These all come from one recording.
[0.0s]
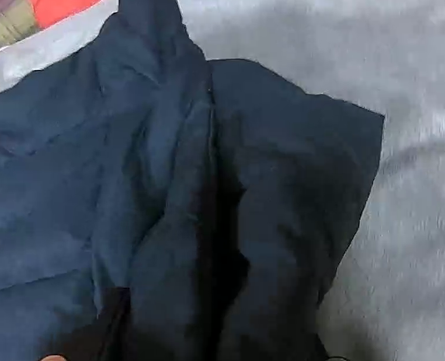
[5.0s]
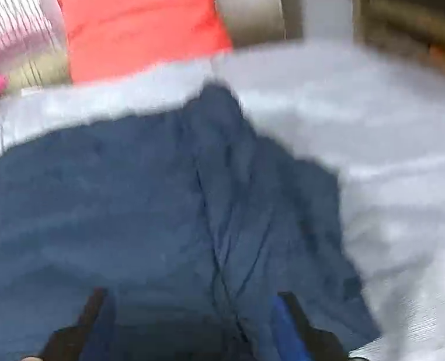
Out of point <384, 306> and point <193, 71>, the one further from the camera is point <193, 71>.
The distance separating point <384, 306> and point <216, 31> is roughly 73.4 cm.
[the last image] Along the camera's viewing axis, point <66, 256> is 22.1 cm out.
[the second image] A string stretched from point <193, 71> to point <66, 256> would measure 51.6 cm.
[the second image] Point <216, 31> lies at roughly 79.3 cm from the camera.
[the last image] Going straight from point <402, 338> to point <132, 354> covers 16.6 cm.
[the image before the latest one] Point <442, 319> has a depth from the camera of 11.2 cm.
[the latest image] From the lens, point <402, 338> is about 19.2 cm away.
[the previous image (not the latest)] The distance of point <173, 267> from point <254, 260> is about 2.6 cm.
